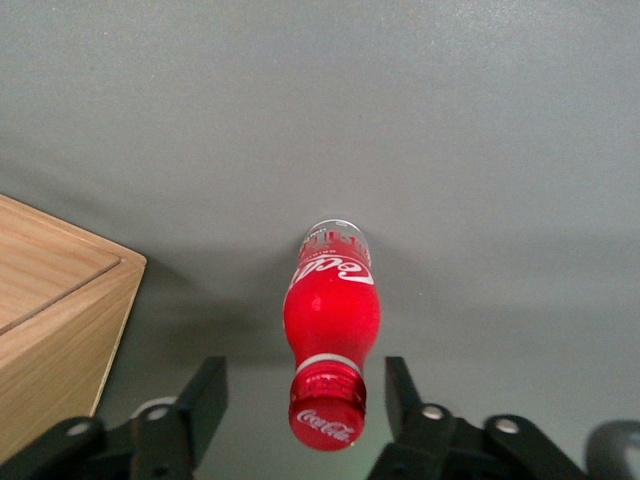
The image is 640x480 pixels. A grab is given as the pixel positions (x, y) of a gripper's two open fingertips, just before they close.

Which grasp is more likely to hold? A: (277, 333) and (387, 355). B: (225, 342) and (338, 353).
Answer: A

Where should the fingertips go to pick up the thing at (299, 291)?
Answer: [[276, 347], [381, 364]]

